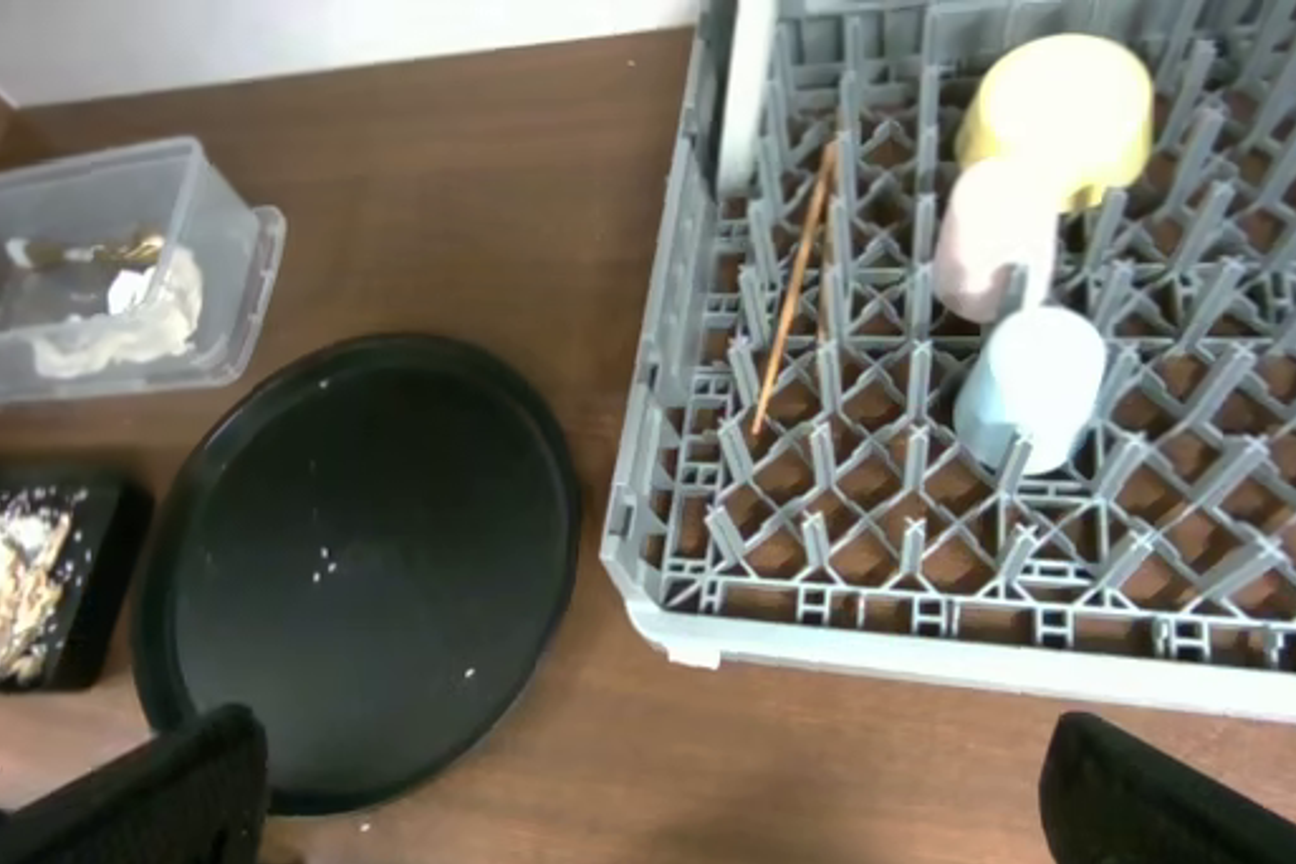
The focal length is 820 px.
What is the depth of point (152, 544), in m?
0.65
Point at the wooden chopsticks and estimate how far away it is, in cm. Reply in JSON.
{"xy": [797, 279], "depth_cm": 57.3}
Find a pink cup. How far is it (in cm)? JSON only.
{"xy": [991, 233], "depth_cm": 46.9}
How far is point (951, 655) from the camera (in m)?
0.45
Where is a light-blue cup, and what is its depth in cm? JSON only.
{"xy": [1034, 387], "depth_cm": 42.1}
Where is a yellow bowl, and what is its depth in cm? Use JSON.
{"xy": [1062, 109], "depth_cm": 49.9}
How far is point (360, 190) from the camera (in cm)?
78.0
